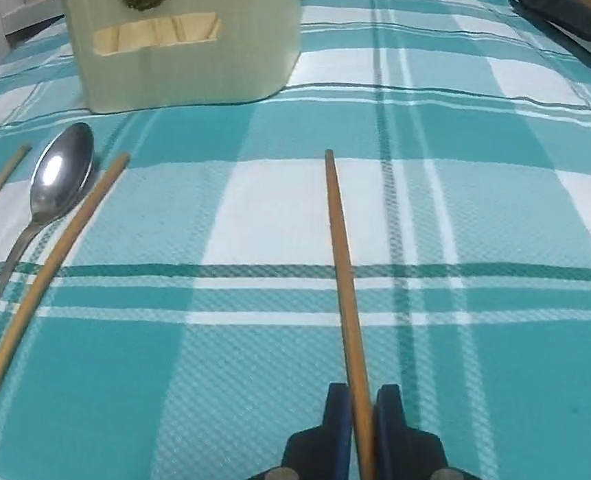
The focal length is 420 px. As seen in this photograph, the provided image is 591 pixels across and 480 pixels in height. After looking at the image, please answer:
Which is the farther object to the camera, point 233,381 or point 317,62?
point 317,62

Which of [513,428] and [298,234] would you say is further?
[298,234]

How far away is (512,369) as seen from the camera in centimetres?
12.2

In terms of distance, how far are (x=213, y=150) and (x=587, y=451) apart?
0.731 ft

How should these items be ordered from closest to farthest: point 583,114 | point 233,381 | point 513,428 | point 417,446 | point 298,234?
point 417,446 < point 513,428 < point 233,381 < point 298,234 < point 583,114

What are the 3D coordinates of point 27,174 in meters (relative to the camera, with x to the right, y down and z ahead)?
(-0.182, -0.048, 0.240)

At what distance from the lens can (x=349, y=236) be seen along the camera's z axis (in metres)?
0.174

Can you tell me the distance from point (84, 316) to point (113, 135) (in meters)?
0.147

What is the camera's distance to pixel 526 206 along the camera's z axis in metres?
0.181

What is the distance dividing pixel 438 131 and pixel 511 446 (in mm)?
183

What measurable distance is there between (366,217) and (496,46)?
0.308 metres

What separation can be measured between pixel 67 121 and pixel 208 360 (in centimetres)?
25.2

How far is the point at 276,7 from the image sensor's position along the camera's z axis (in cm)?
24.0

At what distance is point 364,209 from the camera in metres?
0.186

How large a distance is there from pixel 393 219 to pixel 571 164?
12.6 cm

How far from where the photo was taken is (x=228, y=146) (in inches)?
9.12

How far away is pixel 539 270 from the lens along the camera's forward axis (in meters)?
0.152

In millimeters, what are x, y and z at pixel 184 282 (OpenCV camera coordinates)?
(-44, 16, 162)

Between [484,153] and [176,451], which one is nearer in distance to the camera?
[176,451]

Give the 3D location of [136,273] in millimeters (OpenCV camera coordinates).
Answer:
(-66, 12, 167)

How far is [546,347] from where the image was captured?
12.6cm

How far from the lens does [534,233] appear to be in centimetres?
16.8

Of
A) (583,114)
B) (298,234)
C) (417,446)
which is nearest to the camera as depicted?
(417,446)
